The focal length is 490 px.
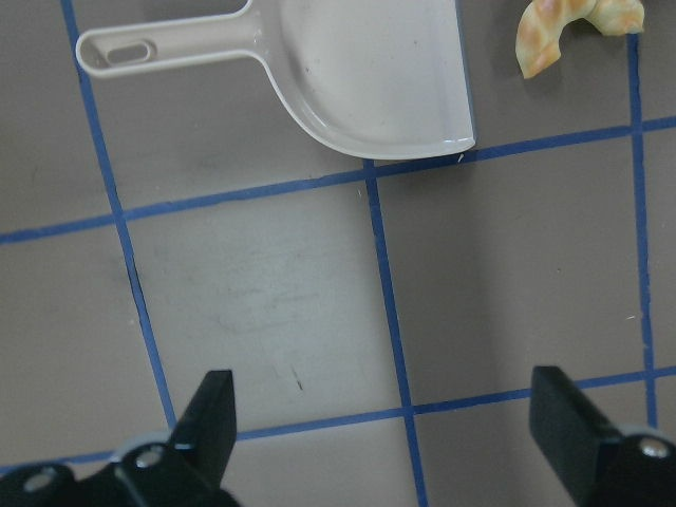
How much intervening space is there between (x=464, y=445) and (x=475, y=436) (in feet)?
0.048

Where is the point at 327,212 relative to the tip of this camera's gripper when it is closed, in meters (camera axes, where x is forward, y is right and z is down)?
(0.298, -0.029, -0.075)

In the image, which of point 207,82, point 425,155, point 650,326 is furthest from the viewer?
point 650,326

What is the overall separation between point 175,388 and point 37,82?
312 mm

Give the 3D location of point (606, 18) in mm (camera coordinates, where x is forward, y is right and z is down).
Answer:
(398, 211, -190)

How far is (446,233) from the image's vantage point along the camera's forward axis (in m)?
0.459

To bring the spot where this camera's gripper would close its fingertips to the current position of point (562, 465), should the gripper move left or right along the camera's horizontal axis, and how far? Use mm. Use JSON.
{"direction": "right", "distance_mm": 42}

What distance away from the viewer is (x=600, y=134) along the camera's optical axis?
1.437ft

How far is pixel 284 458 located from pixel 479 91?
1.326 ft

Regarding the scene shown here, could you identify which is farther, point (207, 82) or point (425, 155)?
point (207, 82)

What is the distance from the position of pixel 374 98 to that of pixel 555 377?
1.145ft

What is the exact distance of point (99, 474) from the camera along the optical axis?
100mm

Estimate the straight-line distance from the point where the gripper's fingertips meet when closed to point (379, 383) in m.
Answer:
0.343

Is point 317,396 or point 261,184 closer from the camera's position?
point 261,184

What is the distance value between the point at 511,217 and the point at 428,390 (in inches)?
7.36

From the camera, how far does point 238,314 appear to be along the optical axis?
47.8 cm

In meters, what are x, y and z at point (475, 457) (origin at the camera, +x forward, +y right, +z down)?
(0.502, 0.132, 0.210)

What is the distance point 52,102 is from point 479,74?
382 mm

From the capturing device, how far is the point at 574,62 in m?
0.427

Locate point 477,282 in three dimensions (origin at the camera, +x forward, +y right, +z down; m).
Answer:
(0.467, 0.124, 0.029)

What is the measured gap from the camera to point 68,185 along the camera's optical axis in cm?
45.8

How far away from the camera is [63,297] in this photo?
47.9cm

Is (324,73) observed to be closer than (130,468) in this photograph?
No

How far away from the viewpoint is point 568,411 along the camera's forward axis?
11.8cm

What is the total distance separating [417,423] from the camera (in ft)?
1.628

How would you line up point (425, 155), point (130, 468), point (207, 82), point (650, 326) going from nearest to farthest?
point (130, 468)
point (425, 155)
point (207, 82)
point (650, 326)

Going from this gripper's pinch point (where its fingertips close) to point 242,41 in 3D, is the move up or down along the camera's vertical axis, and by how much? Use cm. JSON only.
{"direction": "up", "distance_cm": 20.1}
